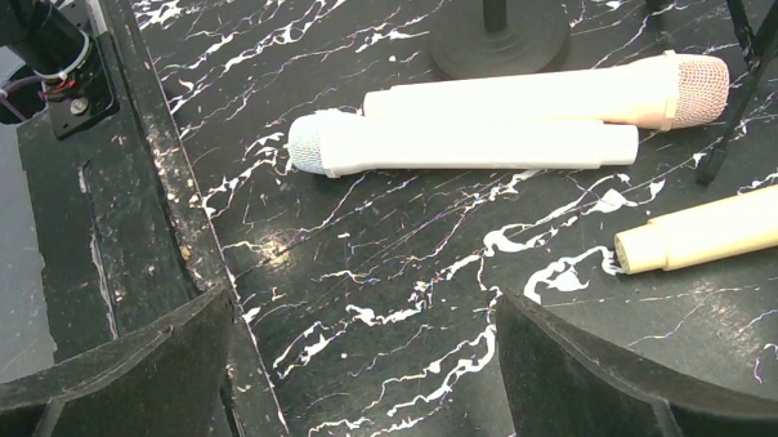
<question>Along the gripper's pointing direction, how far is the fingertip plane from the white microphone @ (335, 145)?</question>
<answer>Looks like 193 millimeters.</answer>
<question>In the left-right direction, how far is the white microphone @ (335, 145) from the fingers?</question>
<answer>About 20 millimeters left.</answer>
